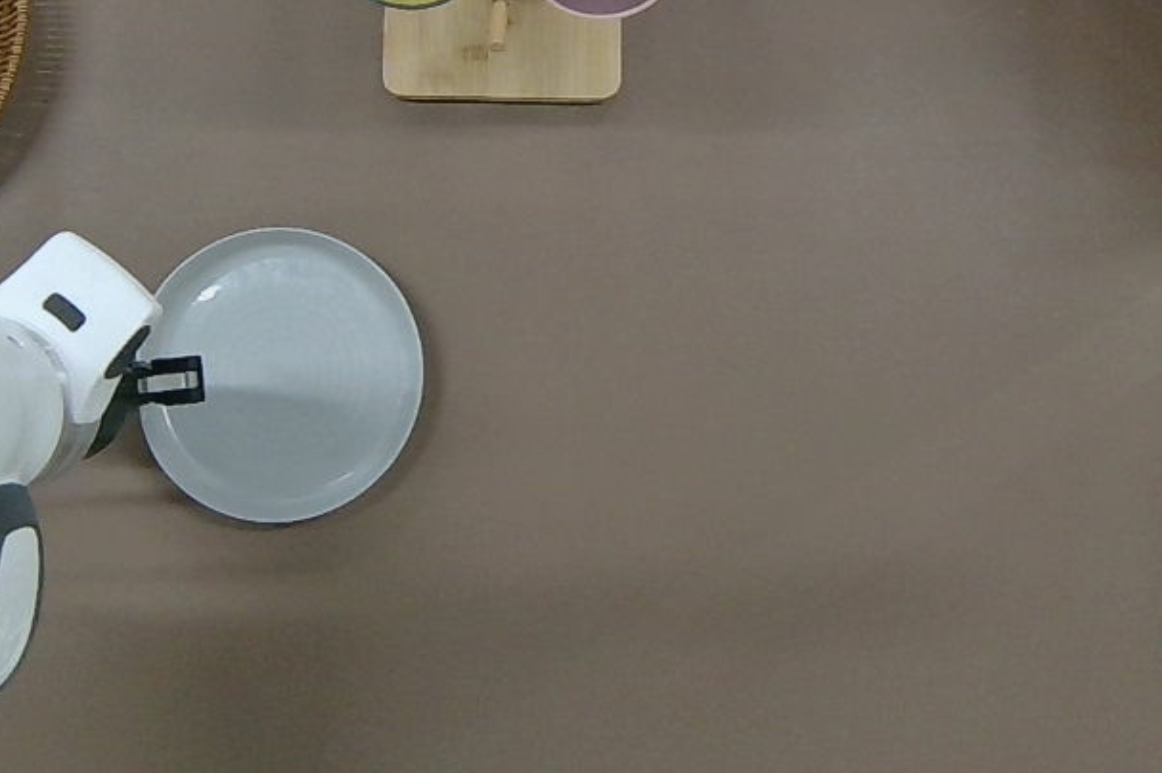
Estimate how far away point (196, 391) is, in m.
0.759
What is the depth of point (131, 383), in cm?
72.6
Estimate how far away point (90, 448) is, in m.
0.700
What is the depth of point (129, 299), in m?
0.649
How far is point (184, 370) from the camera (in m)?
0.759
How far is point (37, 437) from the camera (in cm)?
60.7
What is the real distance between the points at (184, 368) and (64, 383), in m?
0.135
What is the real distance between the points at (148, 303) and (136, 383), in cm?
10.0
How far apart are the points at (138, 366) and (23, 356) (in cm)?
13.2
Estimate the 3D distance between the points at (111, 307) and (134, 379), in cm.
9.8
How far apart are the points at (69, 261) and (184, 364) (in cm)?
12.9
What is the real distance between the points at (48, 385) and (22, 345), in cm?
2.2
